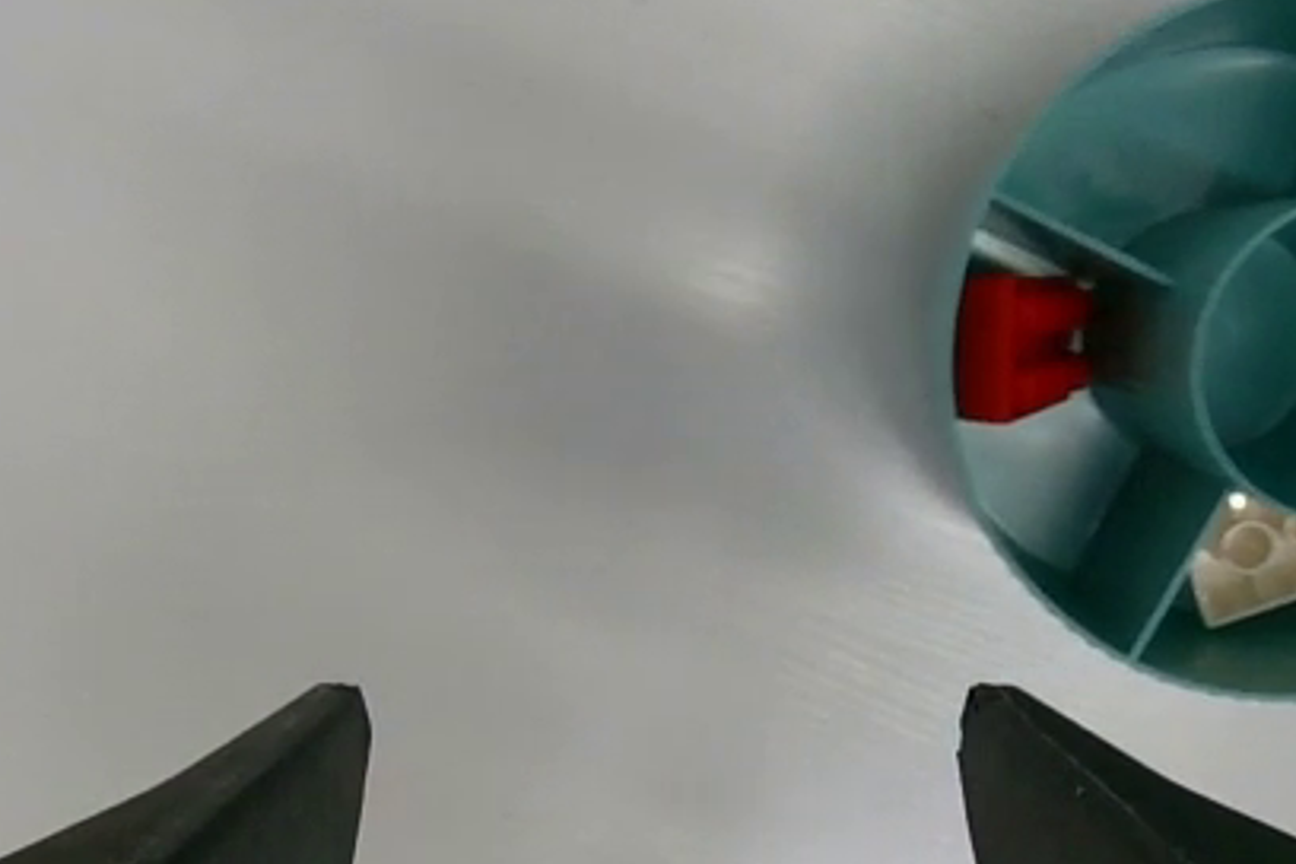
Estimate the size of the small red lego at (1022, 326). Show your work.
Physical size: about 3.0 cm
Edge pixels: (1022, 277), (1022, 414)
Apparent size = 414 - 277 = 137 px
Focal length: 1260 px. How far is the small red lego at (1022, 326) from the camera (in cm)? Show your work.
Depth = focal length * physical size / apparent size = 1260 * 3.0 / 137 = 27.6 cm
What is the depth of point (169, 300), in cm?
36.7
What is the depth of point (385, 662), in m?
0.384
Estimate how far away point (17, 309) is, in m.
0.372
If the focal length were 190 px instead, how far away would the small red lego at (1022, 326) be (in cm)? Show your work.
Depth = focal length * physical size / apparent size = 190 * 3.0 / 137 = 4.2 cm
